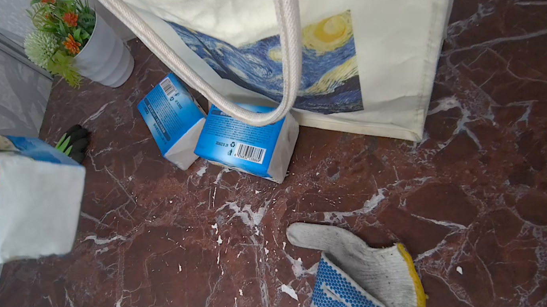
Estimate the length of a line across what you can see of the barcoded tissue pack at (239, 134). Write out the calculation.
Actual span ≈ 13.9 cm
Edge pixels: (205, 124), (293, 151)
Span in the image = √((293 - 205)² + (151 - 124)²) = 92 px
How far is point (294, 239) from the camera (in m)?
0.381
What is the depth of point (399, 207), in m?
0.345
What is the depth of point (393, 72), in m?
0.262
